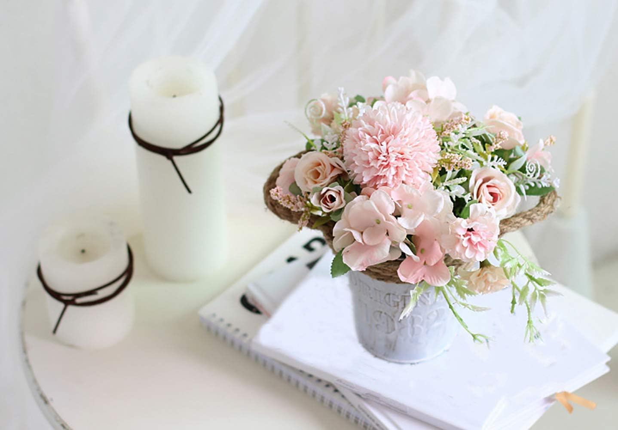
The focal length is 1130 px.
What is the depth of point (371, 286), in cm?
88.3
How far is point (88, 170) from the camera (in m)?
1.112
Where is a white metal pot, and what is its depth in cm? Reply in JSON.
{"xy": [403, 332], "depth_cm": 90.8}
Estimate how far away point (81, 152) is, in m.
1.095
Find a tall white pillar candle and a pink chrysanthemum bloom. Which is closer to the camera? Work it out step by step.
Tall white pillar candle: pixel (161, 190), depth: about 101.8 cm
Pink chrysanthemum bloom: pixel (391, 147), depth: about 78.9 cm
Compare the depths: 78.9 < 101.8
Closer to the camera: pink chrysanthemum bloom
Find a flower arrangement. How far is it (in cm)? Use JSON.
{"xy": [420, 192], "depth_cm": 78.8}
